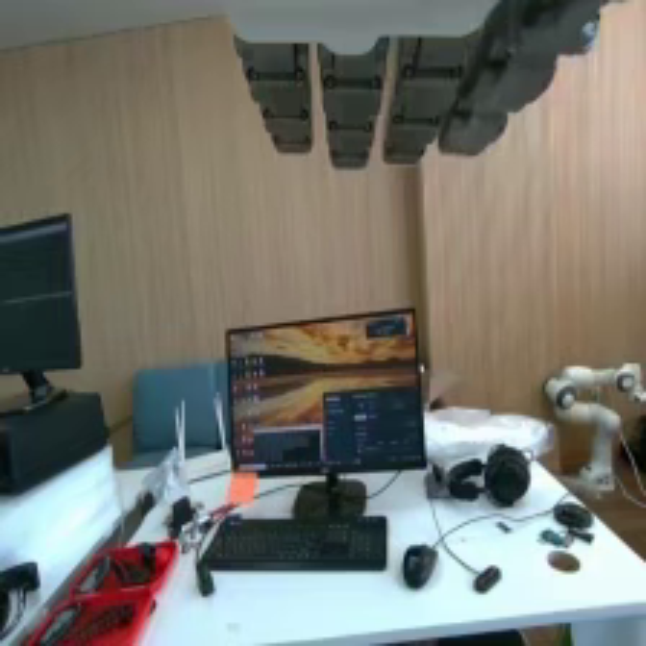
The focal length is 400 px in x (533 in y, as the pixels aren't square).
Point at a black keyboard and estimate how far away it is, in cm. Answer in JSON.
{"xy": [237, 543], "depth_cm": 96.4}
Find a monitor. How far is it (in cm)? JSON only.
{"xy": [330, 399], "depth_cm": 108.0}
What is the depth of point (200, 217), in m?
2.711
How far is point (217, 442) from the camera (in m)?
2.451
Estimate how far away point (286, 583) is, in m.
0.847
